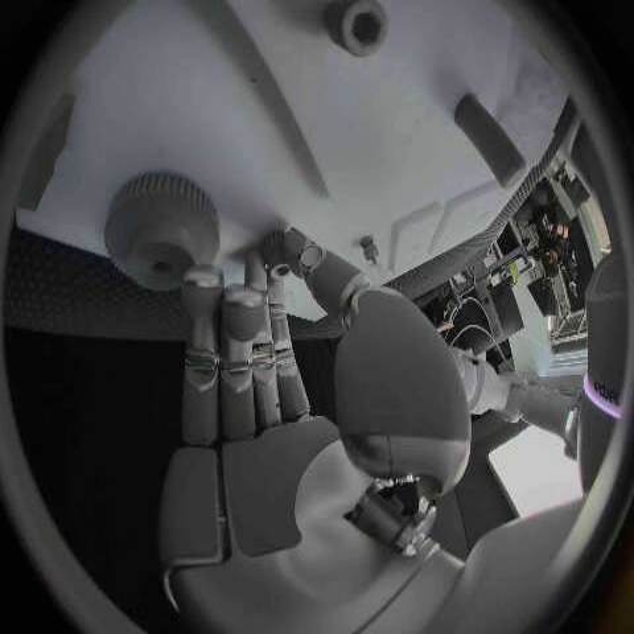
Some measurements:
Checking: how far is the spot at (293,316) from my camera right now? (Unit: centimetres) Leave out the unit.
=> 29.0
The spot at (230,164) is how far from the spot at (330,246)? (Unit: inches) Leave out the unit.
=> 3.9
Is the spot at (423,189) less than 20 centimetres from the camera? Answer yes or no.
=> yes
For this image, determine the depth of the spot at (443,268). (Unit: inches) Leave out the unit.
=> 15.0
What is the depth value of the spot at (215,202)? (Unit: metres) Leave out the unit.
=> 0.076
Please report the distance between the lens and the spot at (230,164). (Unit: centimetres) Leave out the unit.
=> 6.3
